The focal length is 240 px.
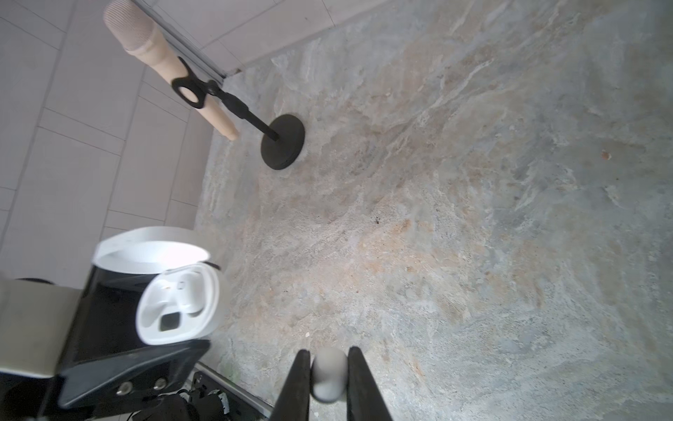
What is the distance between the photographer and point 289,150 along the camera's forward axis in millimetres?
491

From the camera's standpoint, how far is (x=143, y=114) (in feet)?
1.979

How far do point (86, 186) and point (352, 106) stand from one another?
0.605 metres

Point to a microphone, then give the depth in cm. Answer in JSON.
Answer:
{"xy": [170, 72], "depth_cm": 33.6}

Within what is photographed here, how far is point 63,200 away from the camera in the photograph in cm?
50.0

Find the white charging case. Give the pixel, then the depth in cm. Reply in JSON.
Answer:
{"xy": [177, 302], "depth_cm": 14.1}

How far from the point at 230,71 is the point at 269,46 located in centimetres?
17.4

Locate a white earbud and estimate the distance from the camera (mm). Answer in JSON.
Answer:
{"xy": [328, 378], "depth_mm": 101}

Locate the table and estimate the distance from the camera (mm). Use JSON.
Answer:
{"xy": [474, 218], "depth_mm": 311}

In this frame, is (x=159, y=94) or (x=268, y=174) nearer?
(x=268, y=174)

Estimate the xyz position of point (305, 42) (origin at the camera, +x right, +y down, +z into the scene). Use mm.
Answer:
(-47, -391, 548)

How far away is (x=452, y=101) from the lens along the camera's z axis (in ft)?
1.152

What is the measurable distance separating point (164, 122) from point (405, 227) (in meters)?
0.681

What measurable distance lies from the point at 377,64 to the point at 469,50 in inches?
5.82

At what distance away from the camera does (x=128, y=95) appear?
1.892 ft

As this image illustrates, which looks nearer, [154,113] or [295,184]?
[295,184]

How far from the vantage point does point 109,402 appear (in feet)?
0.526

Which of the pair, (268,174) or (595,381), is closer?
(595,381)

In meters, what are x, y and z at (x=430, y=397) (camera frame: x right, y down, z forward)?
(0.135, 0.208, 0.302)

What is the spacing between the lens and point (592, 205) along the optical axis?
0.257 metres

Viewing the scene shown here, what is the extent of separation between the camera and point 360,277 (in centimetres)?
37.8
